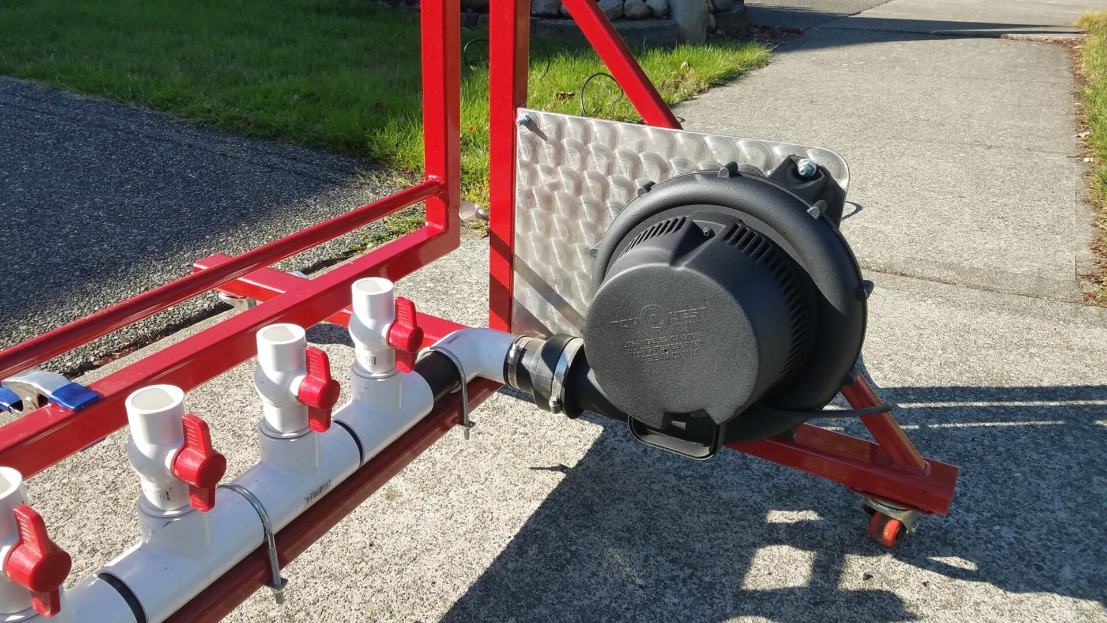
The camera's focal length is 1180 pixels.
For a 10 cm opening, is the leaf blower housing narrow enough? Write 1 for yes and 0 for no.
0
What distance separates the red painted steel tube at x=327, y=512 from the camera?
The depth is 114.4 cm.
